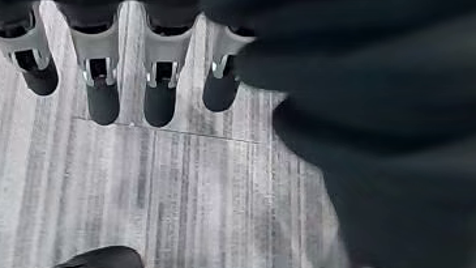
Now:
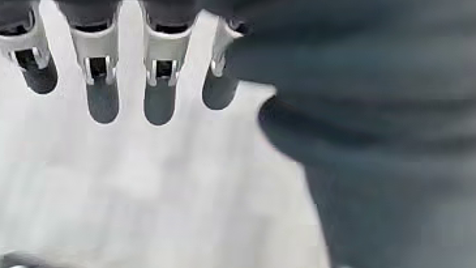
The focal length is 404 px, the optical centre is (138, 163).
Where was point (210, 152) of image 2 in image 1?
hidden
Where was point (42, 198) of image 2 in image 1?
[110, 163]
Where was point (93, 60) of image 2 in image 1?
on the gripper
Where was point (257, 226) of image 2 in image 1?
hidden
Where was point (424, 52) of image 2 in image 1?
on the gripper
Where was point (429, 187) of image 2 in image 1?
on the gripper
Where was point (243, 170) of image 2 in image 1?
hidden
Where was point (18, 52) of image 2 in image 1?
on the gripper
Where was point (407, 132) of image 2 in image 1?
on the gripper
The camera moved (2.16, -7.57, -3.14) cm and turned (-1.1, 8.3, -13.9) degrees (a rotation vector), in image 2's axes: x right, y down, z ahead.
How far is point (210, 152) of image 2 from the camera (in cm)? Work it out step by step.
Match in image 1: hidden, so can't triangulate
Depth by eye ≈ 67.6 cm
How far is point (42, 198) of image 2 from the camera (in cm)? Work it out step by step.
Match in image 1: (110, 163)
Lens distortion: small
Without the rotation = (110, 163) rotated by (1.1, -8.3, 13.9) degrees = (53, 141)
Disparity in y = 141 − 198 = -57 px
Pixels from centre = 141 − 163 = -22 px
Depth = (focal length × move down − pixels from centre × move ahead) / disparity = (404 × (-7.57) − (-22) × (-3.14)) / (-57) = (-3058.28 − 69.08) / (-57) = -3127.36 / (-57) = 54.9 cm
